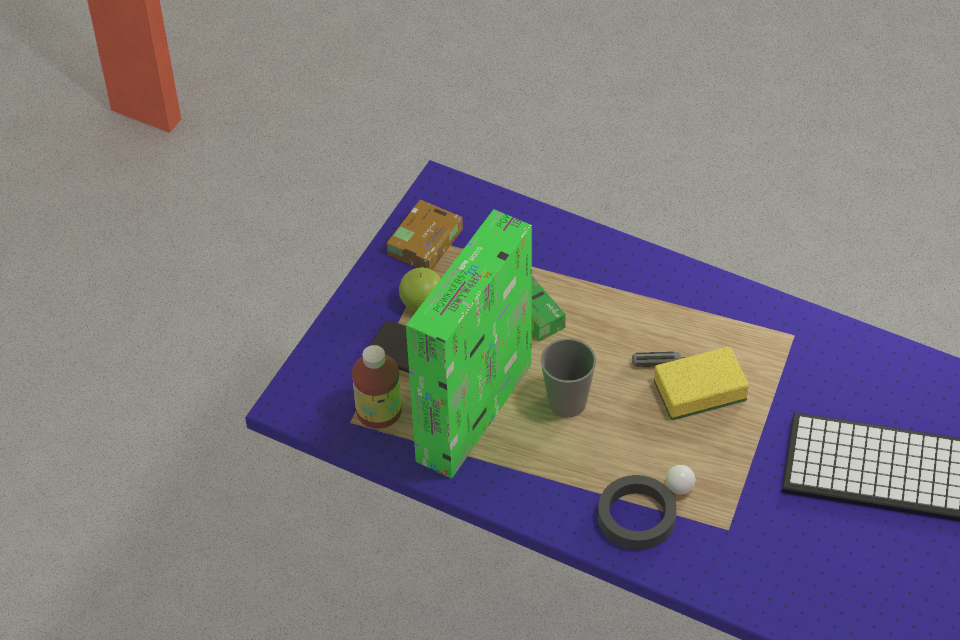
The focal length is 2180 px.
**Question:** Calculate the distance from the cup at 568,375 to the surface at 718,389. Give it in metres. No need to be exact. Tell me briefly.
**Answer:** Just about 0.2m.

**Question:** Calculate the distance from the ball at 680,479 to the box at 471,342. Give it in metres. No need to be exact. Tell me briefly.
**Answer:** Just about 0.3m.

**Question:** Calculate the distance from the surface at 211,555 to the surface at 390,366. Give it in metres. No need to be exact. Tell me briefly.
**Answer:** Just about 1.0m.

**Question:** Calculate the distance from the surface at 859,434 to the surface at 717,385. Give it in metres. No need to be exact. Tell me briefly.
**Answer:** Just about 0.2m.

